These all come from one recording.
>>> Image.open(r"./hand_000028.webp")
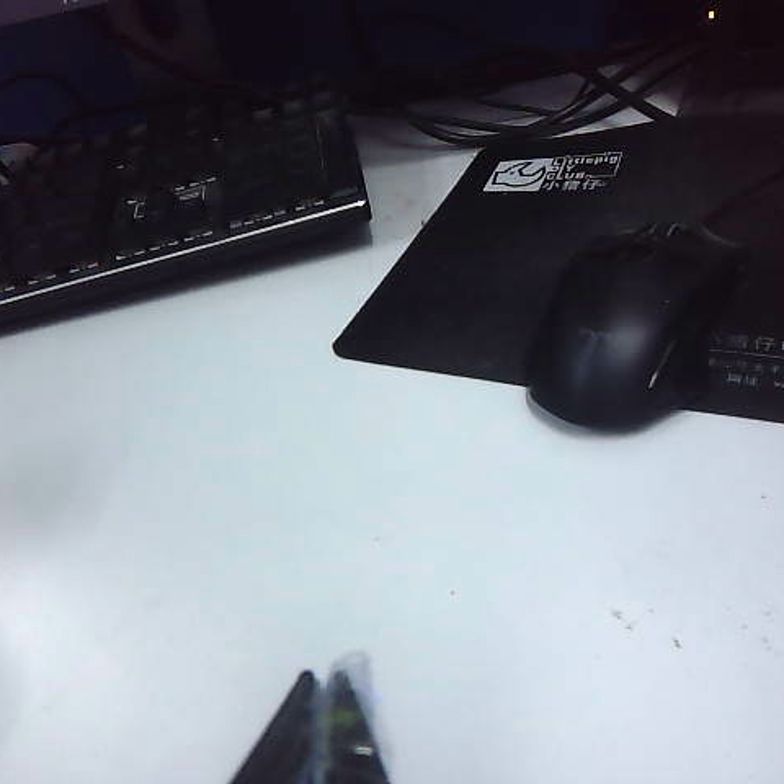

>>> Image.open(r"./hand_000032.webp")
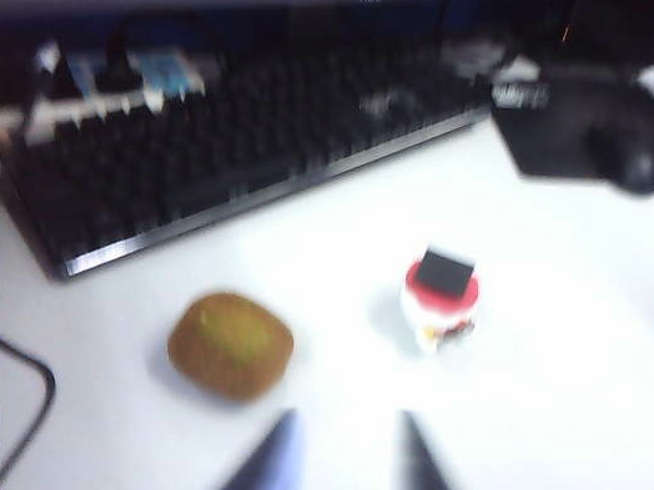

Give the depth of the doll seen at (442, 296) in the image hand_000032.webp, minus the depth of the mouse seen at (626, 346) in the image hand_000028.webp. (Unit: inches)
4.1 inches
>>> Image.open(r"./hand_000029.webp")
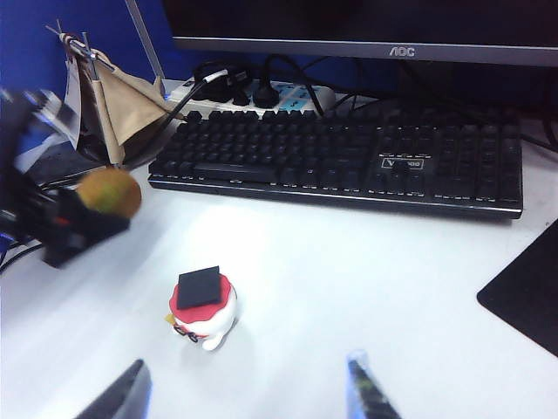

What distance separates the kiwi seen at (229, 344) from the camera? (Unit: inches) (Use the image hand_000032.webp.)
approx. 12.5 inches
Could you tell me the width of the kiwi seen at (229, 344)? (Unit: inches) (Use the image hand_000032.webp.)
approx. 2.6 inches
